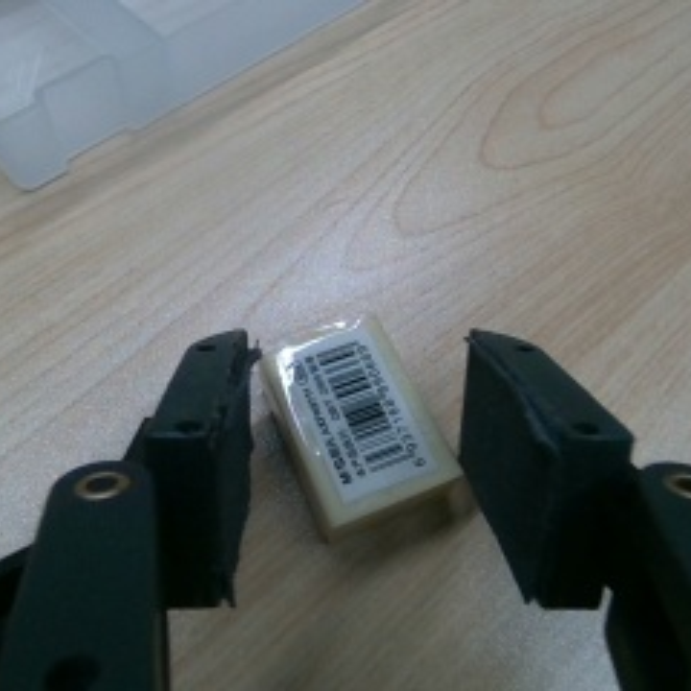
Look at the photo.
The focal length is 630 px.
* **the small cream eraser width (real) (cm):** 2.3
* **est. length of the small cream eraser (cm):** 3.4
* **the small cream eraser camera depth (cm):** 10.2
